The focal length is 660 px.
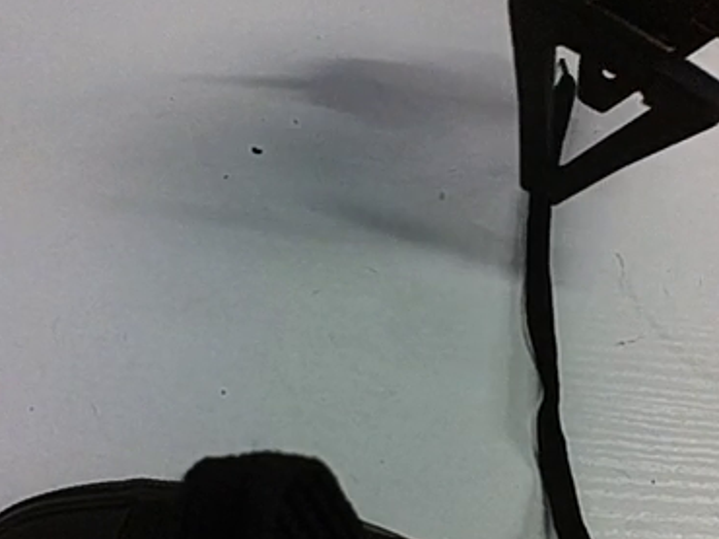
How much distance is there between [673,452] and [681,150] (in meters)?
0.14

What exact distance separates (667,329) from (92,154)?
258 mm

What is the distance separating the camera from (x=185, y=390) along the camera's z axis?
21.8cm

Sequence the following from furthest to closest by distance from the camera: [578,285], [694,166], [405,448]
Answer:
1. [694,166]
2. [578,285]
3. [405,448]

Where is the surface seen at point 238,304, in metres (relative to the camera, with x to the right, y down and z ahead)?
(-0.044, 0.012, 0.237)

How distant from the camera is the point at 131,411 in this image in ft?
0.71

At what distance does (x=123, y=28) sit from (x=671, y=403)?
0.34 m

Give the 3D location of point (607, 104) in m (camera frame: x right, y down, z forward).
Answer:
(0.090, -0.063, 0.228)

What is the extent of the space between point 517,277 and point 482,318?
0.02 meters

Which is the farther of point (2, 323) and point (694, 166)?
point (694, 166)

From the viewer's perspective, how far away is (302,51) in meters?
0.32

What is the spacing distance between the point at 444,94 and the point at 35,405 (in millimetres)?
217

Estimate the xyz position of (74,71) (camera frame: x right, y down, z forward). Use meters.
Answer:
(-0.158, -0.111, 0.335)

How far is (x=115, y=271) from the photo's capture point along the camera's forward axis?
0.25 meters

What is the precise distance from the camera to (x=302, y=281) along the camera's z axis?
0.24 metres

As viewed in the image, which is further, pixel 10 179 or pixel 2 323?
pixel 10 179

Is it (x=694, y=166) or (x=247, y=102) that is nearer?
(x=694, y=166)

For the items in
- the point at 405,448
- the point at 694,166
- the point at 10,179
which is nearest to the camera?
the point at 405,448

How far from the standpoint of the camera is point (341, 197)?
26.3 cm

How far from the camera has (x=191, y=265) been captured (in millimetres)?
249

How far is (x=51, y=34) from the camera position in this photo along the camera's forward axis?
1.195 ft

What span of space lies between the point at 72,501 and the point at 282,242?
0.416 feet

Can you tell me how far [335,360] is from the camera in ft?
0.72
